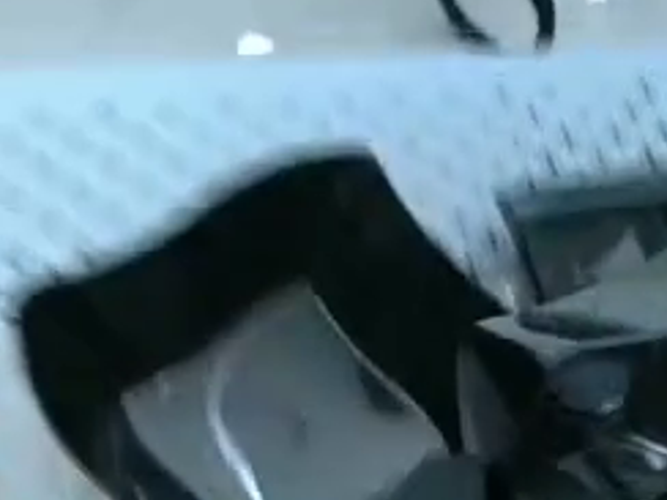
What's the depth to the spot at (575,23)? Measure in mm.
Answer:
around 1730 mm
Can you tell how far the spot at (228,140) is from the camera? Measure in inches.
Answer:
around 9.6 in
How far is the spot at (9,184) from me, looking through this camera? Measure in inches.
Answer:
around 9.0 in
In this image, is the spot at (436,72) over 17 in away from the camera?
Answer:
no
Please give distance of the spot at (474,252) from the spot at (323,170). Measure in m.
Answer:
around 0.053 m
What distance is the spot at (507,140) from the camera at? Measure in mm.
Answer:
around 257 mm
